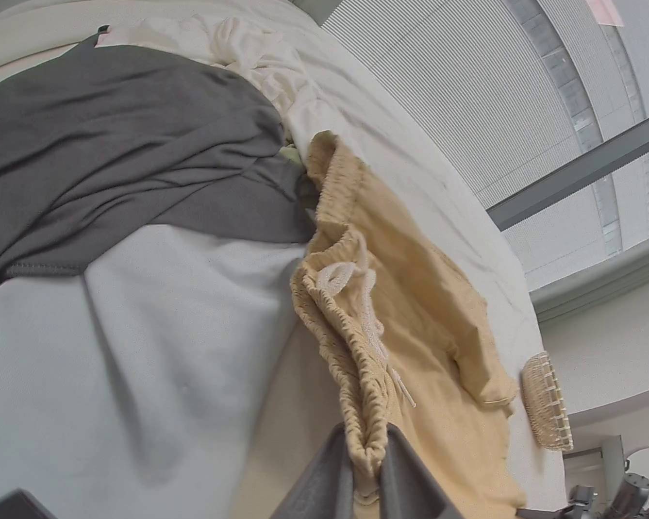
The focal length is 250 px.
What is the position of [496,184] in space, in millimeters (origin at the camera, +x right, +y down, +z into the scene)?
(944, -450, 1196)

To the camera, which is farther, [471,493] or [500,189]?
[500,189]

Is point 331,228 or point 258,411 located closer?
point 258,411

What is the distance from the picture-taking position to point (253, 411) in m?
0.132

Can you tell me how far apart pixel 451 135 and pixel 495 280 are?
826 millimetres

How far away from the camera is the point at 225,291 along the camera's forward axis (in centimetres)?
14.2

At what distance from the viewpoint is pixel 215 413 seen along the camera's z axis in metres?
0.116

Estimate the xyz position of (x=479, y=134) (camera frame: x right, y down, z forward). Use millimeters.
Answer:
(739, -648, 1046)

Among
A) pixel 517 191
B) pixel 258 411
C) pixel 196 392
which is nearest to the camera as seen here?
pixel 196 392

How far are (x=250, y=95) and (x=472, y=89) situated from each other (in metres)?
1.204

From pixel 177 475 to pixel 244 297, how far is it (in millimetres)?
106

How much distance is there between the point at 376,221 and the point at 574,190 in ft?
4.888

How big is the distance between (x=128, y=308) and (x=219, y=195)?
0.090 m

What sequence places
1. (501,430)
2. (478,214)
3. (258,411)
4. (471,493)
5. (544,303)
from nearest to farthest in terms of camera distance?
(258,411) → (471,493) → (501,430) → (478,214) → (544,303)

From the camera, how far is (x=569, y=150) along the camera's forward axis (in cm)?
92.3

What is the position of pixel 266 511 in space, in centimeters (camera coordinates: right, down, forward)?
(-4.1, 14.8, 10.5)

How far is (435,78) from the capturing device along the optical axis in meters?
0.938

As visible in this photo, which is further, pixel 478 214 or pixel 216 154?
pixel 478 214

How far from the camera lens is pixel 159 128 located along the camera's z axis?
0.135 metres

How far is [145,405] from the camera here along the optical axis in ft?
0.308

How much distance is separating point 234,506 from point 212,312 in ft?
0.369

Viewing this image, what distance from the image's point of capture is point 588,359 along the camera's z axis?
1.118 meters

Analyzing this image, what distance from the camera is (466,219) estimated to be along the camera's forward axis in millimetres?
685
